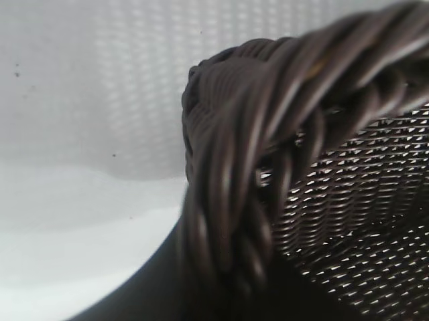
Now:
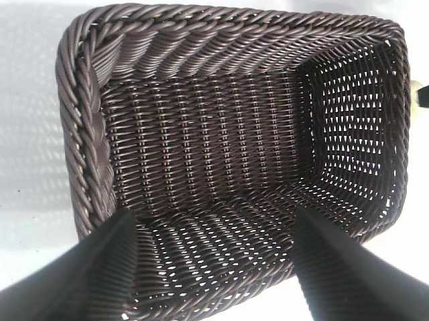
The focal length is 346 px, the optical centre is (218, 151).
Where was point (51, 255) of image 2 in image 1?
[146, 217]
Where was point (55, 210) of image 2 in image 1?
[154, 172]
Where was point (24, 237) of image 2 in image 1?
[120, 197]
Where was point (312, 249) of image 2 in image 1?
on the gripper
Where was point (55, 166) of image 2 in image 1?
[157, 123]
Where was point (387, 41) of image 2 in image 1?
out of view
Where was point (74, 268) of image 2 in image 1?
on the gripper
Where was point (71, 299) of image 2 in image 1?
on the gripper
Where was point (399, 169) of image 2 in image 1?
out of view
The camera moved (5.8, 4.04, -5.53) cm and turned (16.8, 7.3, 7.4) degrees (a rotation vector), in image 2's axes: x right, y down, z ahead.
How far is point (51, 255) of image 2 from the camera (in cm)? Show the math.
In image 1: (146, 217)
Lens distortion: small
Corrected for the turn = (146, 217) rotated by (-16.8, -7.3, -7.4) degrees = (105, 350)
Shift in y = 350 - 255 = 95 px
Pixels from centre = 350 - 151 = 199 px
Depth = (focal length · move down - pixels from centre · move ahead) / shift = (346 · 4.04 - 199 · (-5.53)) / 95 = (1397.84 - (-1100.47)) / 95 = 2498.31 / 95 = 26.3 cm
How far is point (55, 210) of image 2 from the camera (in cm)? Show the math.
In image 1: (154, 172)
Lens distortion: small
Corrected for the turn = (154, 172) rotated by (-16.8, -7.3, -7.4) degrees = (111, 294)
Shift in y = 294 - 210 = 84 px
Pixels from centre = 294 - 151 = 143 px
Depth = (focal length · move down - pixels from centre · move ahead) / shift = (346 · 4.04 - 143 · (-5.53)) / 84 = (1397.84 - (-790.79)) / 84 = 2188.63 / 84 = 26.1 cm
